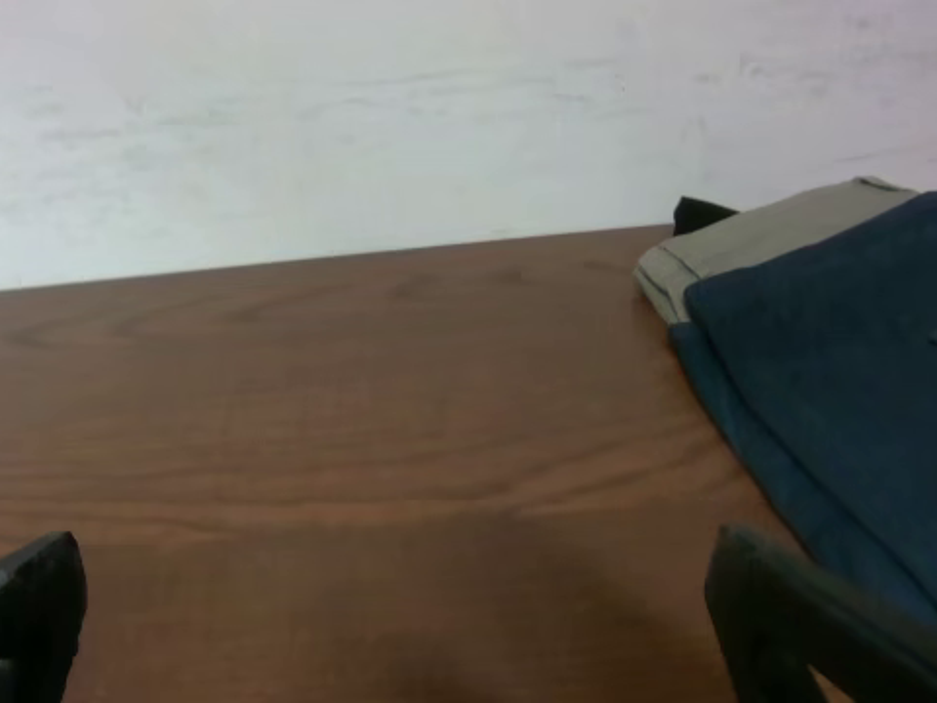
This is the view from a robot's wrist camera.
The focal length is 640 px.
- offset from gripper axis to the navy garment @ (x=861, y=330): Right: 10.4 inches, down: 2.6 inches.
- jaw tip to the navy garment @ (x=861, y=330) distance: 14.8 inches.
